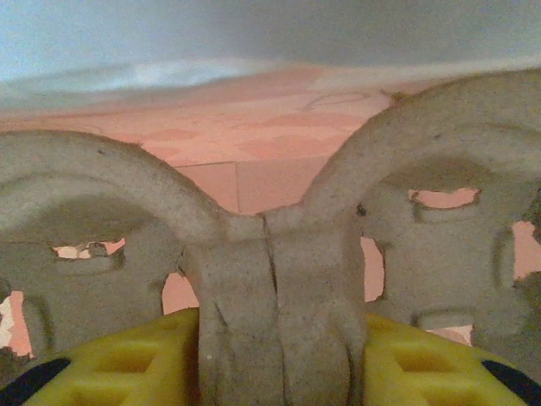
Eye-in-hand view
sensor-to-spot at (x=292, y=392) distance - 6.2cm
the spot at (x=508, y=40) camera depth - 5.4cm
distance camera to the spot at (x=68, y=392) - 5.6cm
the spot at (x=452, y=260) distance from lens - 8.6cm
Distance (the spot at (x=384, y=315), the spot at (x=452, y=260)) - 2.3cm
